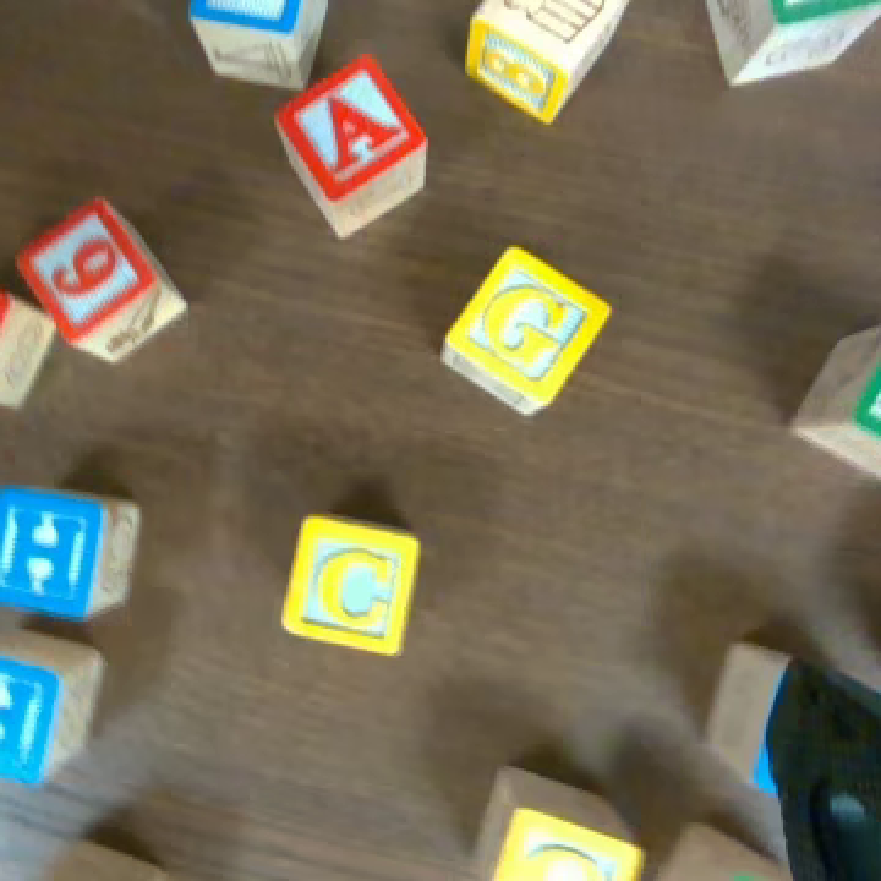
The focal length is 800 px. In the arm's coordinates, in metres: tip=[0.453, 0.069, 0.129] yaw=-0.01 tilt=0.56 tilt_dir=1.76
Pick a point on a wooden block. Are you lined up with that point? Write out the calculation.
Wooden block: at (91, 270)
Going straight down, the gripper lands at: (378, 613)
Error right in the picture ≈ -0.077 m
Error up in the picture ≈ 0.090 m
Picture right, in the arm's axes = (cos(yaw), sin(yaw)) = (cos(-0.01), sin(-0.01)) = (1.000, -0.010)
Picture up, in the arm's axes = (-sin(yaw), cos(yaw)) = (0.010, 1.000)
Move = error right × picture right + error up × picture up = -0.077 × (1.000, -0.010) + 0.090 × (0.010, 1.000) = (-0.076, 0.091) m
Target = tip + move = (0.453, 0.069) + (-0.076, 0.091) = (0.377, 0.160) m
Distance to move = √((-0.076)² + 0.091²) = 0.119 m
Lined up (within 0.02 m)? 0.119 ≥ 0.02, so no
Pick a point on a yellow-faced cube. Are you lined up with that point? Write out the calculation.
Yellow-faced cube: at (358, 559)
Going straight down, the gripper lands at: (378, 613)
Error right in the picture ≈ -0.005 m
Error up in the picture ≈ 0.013 m
Picture right, in the arm's axes = (cos(yaw), sin(yaw)) = (cos(-0.01), sin(-0.01)) = (1.000, -0.010)
Picture up, in the arm's axes = (-sin(yaw), cos(yaw)) = (0.010, 1.000)
Move = error right × picture right + error up × picture up = -0.005 × (1.000, -0.010) + 0.013 × (0.010, 1.000) = (-0.005, 0.013) m
Target = tip + move = (0.453, 0.069) + (-0.005, 0.013) = (0.448, 0.082) m
Distance to move = √((-0.005)² + 0.013²) = 0.014 m
Lined up (within 0.02 m)? 0.014 < 0.02, so yes
